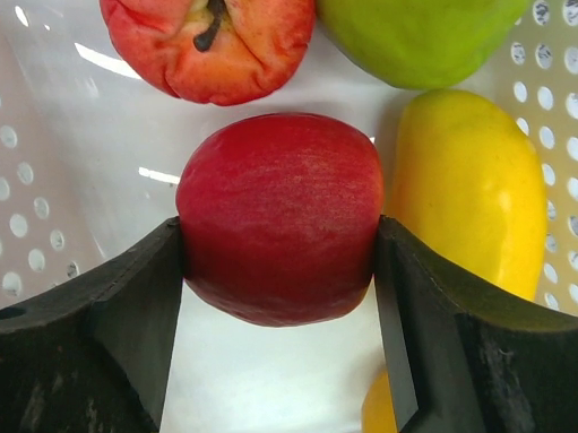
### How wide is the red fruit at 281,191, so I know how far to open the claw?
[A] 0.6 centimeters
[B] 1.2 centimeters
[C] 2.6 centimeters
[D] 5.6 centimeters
[D] 5.6 centimeters

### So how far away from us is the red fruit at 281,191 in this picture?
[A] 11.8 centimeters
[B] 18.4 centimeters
[A] 11.8 centimeters

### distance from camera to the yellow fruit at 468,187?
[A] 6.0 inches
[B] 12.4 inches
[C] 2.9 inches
[A] 6.0 inches

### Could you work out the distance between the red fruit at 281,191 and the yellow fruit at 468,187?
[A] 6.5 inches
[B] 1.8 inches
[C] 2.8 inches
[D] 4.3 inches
[C] 2.8 inches

